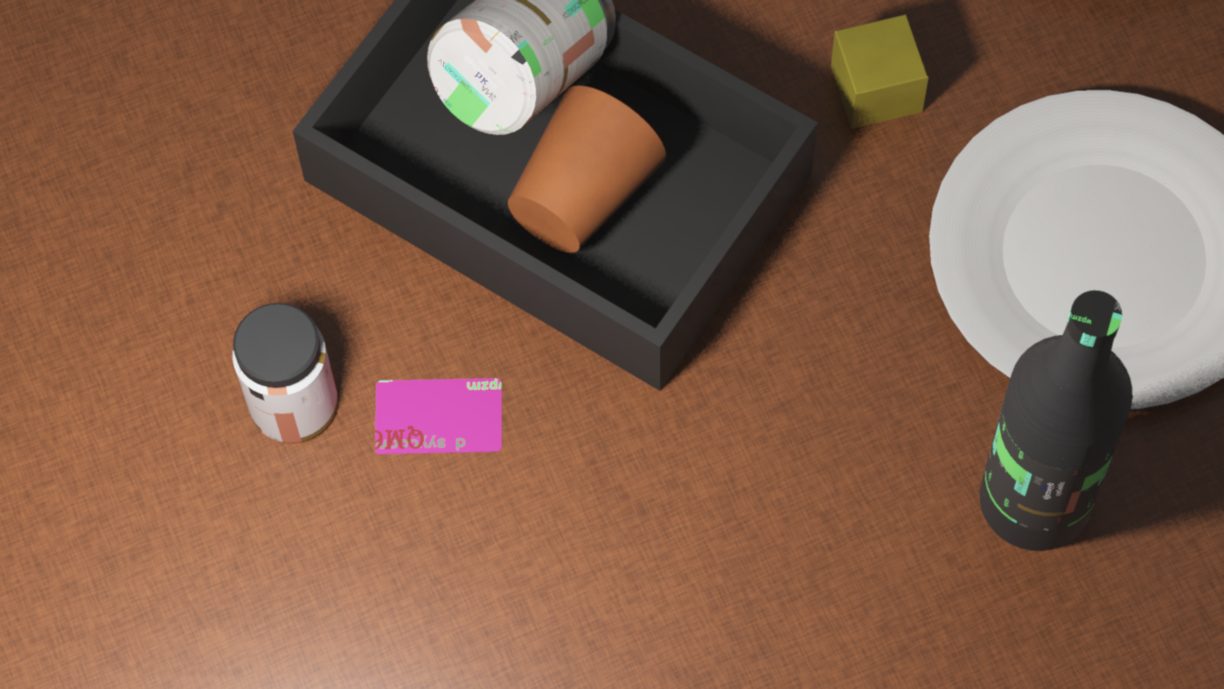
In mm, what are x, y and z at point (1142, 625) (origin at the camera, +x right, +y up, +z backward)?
(351, -186, -1951)

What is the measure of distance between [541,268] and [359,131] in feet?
0.685

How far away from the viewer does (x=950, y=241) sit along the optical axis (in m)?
2.050

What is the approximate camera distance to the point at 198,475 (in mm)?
2004

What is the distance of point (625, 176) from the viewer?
2021 mm

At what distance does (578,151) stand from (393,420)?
0.730 ft

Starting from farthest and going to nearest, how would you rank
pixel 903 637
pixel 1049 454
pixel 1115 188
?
pixel 1115 188
pixel 903 637
pixel 1049 454

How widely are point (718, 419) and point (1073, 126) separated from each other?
1.099 ft

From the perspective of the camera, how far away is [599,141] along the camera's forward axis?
2011 mm

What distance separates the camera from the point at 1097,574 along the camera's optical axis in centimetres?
196.6

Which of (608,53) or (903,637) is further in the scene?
(608,53)

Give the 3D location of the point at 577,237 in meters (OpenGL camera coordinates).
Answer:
(-0.024, 0.073, -2.012)

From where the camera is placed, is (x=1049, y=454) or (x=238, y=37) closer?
(x=1049, y=454)

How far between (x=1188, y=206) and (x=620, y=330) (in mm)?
420

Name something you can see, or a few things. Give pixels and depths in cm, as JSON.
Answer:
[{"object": "block", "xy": [879, 71], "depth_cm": 206.3}, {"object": "cup", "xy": [584, 168], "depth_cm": 200.6}]

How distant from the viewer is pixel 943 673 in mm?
1940

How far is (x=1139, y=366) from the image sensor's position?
6.612 ft

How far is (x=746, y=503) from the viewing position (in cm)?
199.0
